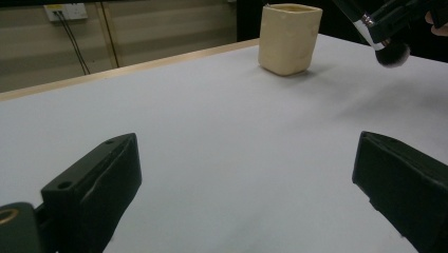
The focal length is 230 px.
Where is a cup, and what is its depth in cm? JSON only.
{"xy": [289, 38], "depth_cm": 37.5}
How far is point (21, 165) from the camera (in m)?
0.232
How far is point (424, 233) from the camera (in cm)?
6.4
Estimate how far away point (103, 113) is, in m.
0.311
